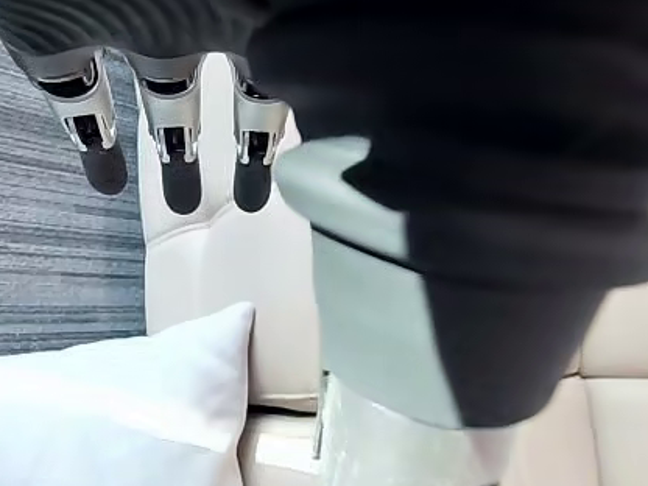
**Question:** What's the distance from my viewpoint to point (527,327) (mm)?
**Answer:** 62mm

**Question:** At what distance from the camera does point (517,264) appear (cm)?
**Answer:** 5.9cm

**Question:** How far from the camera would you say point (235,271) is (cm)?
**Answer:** 53.9cm

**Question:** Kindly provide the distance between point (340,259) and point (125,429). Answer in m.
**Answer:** 0.402m

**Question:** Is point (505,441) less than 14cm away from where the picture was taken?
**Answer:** yes

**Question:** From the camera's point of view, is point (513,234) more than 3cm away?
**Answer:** yes

